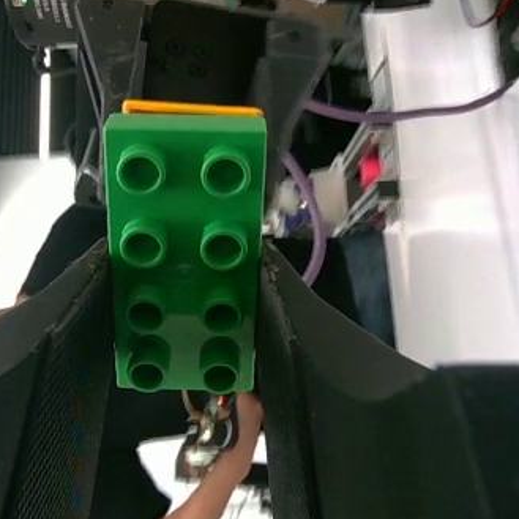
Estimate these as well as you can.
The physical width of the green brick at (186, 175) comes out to 30 mm.
